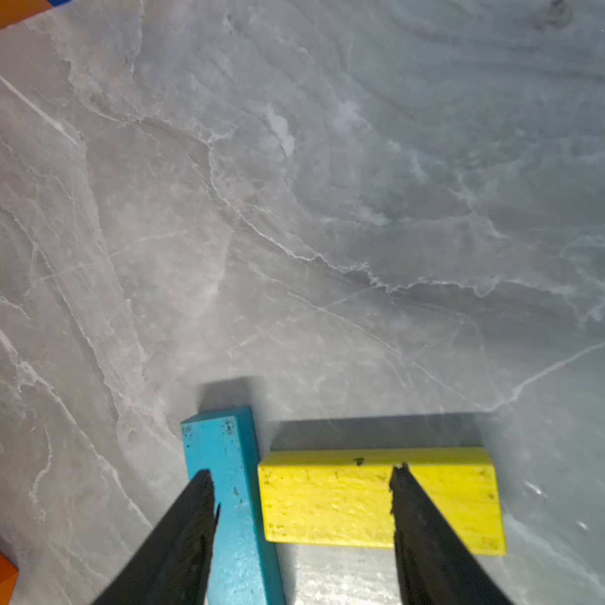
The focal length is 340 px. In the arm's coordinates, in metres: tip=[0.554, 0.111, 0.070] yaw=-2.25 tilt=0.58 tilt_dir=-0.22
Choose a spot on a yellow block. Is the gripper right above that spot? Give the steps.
Yellow block: pixel (325, 496)
Where the gripper would land: (341, 428)
Error right in the image ≈ -0.004 m
Error up in the image ≈ -0.020 m
Image right, in the arm's axes = (cos(yaw), sin(yaw)) = (cos(-2.25), sin(-2.25)) = (-0.628, -0.778)
Image up, in the arm's axes = (-sin(yaw), cos(yaw)) = (0.778, -0.628)
Move = error right × image right + error up × image up = -0.004 × (-0.628, -0.778) + (-0.020) × (0.778, -0.628) = (-0.013, 0.016) m
Goal = tip + move = (0.554, 0.111) + (-0.013, 0.016) = (0.541, 0.127) m
Length of the move = √((-0.013)² + 0.016²) = 0.021 m
Lined up (within 0.02 m)? 0.021 ≥ 0.02, so no
